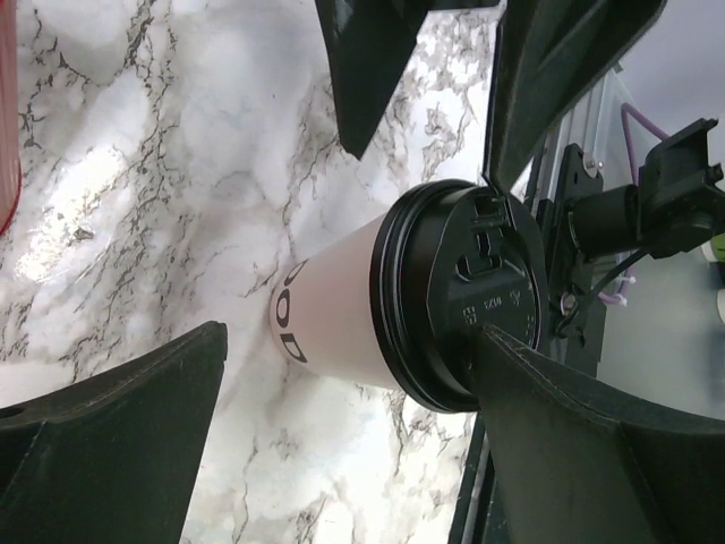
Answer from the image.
Input: How far is the spot at (125, 34) from me, looking through this camera?
Output: 21.8 centimeters
Input: For this image, determine the depth of the spot at (501, 238).
Output: 16.4 centimeters
Input: When you look at this picture and think about how far things are from the camera, which would you say is nearer, the spot at (37, 493) or the spot at (429, 149)?
Output: the spot at (37, 493)
Input: Identify whichever of the spot at (233, 81) and the spot at (412, 161) lies farther from the camera.
Output: the spot at (412, 161)
Input: Please give distance of the spot at (125, 34) from the spot at (501, 238).
Output: 20.7 centimeters
Input: What depth does the camera see the spot at (543, 379) at?
Output: 9.4 centimeters
